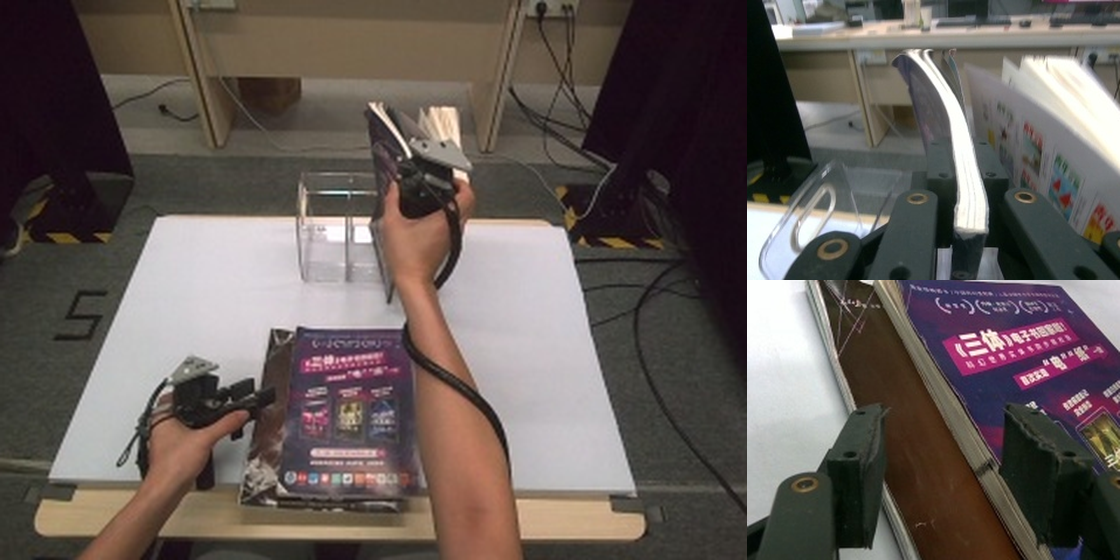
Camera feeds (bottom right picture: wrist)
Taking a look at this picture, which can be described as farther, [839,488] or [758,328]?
[758,328]

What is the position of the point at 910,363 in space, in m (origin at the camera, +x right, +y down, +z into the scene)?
(-0.012, -0.030, 0.171)

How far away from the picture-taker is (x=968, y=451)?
0.15 metres

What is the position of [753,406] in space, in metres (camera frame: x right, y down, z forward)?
(-0.074, -0.005, 0.128)

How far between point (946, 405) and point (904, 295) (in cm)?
7.1

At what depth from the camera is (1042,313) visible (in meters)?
0.24

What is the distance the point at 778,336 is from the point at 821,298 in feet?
0.10

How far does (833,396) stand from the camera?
5.75 inches

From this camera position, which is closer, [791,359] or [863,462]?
[863,462]

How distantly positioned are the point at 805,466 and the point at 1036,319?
0.608 ft

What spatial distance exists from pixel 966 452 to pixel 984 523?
1.27 inches

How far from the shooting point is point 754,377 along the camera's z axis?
13.5 centimetres

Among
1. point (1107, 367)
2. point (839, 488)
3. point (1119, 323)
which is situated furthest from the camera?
point (1119, 323)

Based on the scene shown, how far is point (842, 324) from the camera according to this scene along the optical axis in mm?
161

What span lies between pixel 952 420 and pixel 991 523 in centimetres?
5.0

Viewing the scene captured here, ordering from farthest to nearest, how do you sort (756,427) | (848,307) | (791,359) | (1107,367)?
(1107,367)
(848,307)
(791,359)
(756,427)

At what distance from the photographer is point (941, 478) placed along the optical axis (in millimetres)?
142

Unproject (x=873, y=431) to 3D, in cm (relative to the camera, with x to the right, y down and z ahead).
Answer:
(-1.6, 0.3, 8.6)

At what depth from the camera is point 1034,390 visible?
0.18 meters

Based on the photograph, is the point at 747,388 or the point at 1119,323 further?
the point at 1119,323

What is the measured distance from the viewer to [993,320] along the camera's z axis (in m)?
0.20

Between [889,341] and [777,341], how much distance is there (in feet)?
0.19

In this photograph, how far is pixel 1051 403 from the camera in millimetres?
182
